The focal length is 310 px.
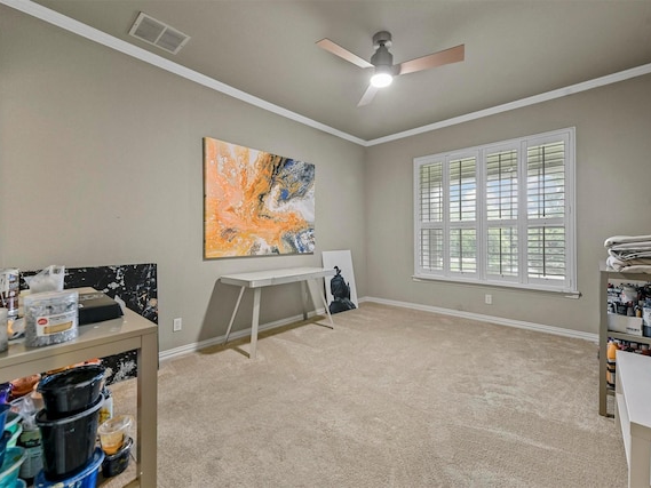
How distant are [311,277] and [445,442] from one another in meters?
2.06

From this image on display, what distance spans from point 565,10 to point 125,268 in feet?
12.3

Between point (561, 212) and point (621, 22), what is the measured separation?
1.72 m

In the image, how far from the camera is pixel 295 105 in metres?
3.67

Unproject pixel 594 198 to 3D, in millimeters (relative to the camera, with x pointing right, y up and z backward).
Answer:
(2769, 469, -3112)

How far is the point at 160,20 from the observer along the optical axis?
2.25 meters

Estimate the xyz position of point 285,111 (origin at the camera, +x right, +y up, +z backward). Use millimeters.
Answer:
(-484, 1622, -3786)

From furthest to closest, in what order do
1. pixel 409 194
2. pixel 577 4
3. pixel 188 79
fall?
pixel 409 194
pixel 188 79
pixel 577 4

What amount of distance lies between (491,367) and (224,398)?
2102 millimetres

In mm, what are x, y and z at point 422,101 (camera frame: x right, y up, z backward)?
(1119, 1636, -3510)

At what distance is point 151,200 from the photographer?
270 centimetres

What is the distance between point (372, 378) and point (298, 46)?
274 cm

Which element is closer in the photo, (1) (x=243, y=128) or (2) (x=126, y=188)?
(2) (x=126, y=188)

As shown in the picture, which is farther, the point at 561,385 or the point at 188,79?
the point at 188,79

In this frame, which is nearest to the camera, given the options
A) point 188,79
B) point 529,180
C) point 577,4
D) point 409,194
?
point 577,4

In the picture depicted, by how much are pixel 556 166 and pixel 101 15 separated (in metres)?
4.33

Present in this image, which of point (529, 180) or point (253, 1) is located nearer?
point (253, 1)

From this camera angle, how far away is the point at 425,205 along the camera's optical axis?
4.43m

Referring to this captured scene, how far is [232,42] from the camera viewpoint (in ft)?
8.20

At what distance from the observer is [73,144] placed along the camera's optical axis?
2307 millimetres

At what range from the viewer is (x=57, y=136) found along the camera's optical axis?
2.24m

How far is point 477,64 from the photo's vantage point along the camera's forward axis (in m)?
2.78

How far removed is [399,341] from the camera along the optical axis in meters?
3.18
